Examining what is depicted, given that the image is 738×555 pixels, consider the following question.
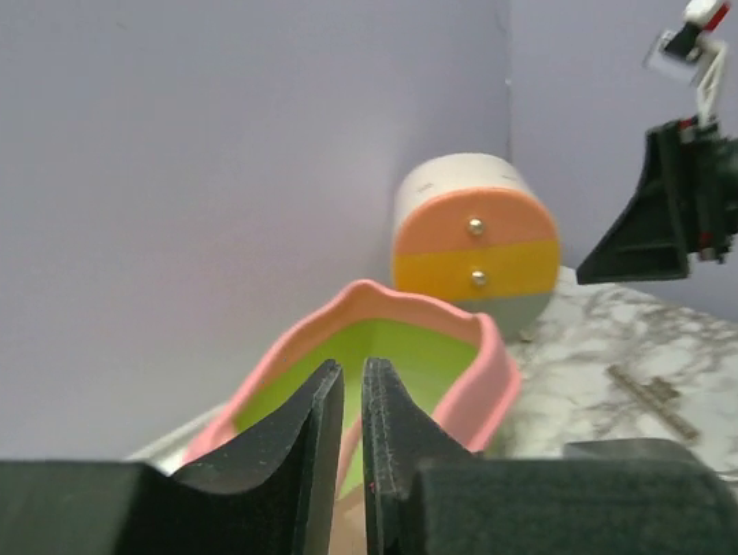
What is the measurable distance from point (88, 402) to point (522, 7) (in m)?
0.88

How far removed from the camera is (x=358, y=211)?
829mm

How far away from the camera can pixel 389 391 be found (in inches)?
4.42

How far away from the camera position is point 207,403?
0.77m

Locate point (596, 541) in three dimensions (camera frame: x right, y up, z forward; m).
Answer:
(0.013, -0.015, 0.029)

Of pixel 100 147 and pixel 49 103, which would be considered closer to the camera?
pixel 49 103

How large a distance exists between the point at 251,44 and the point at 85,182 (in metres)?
0.25

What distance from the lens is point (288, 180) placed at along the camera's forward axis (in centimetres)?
73.7

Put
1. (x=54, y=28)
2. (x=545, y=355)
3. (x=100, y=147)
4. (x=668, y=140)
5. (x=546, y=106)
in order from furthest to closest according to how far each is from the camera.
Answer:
1. (x=546, y=106)
2. (x=545, y=355)
3. (x=100, y=147)
4. (x=54, y=28)
5. (x=668, y=140)

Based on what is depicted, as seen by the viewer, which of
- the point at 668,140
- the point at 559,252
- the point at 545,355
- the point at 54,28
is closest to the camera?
the point at 668,140

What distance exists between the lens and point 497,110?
0.96m

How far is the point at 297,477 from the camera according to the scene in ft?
0.24

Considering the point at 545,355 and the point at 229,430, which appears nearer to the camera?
the point at 229,430

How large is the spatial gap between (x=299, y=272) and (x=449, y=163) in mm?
270

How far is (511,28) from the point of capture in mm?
914

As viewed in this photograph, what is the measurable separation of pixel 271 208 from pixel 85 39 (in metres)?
0.28

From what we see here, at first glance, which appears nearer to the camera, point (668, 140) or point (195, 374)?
point (668, 140)

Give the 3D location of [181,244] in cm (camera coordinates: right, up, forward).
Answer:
(-23.2, 4.0, 67.1)

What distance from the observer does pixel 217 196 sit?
0.68 metres

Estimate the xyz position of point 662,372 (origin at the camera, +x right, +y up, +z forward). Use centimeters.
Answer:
(39.7, -12.8, 70.9)

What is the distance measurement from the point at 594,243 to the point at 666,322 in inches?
7.95

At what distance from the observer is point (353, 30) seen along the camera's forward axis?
2.386 feet

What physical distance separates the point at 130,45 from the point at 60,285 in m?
0.27
